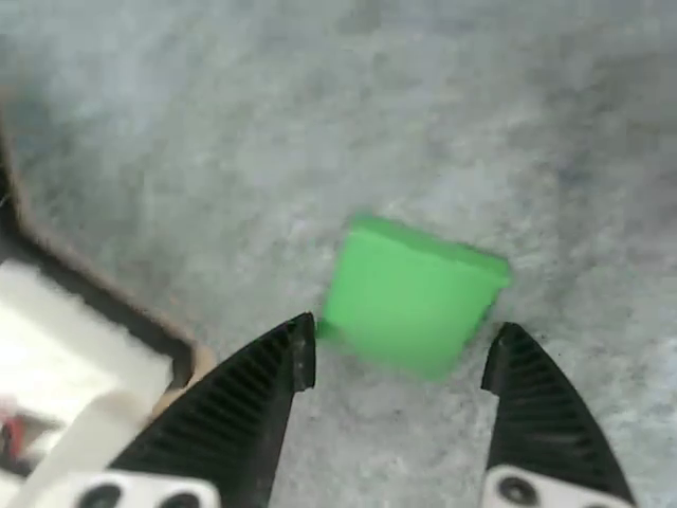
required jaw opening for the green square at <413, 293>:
3.8 cm.
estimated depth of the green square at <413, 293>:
11.9 cm.
